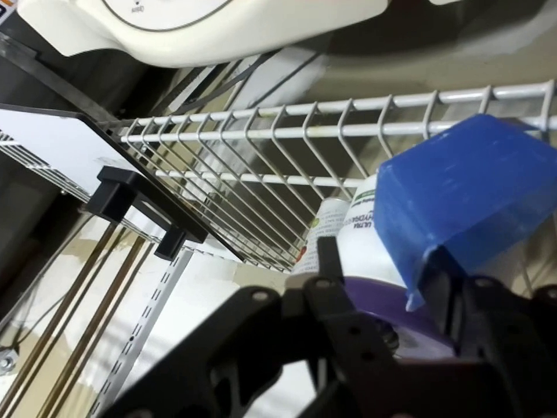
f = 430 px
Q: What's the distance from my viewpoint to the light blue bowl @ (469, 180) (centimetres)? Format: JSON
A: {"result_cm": 15.3}
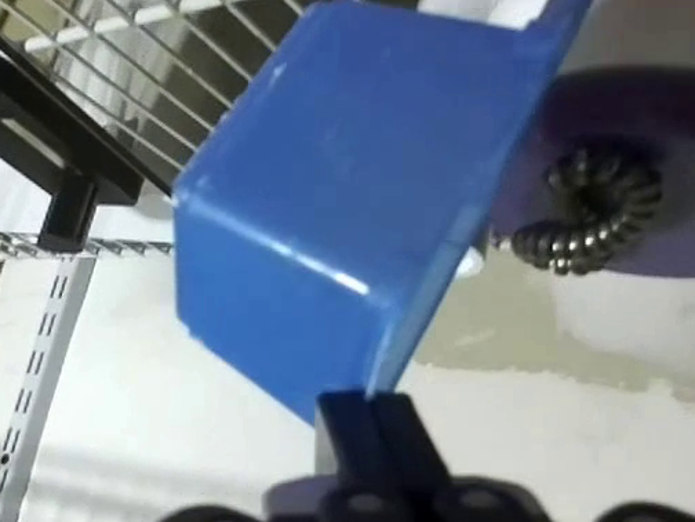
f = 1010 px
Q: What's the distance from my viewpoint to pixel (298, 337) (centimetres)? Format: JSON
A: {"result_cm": 18.9}
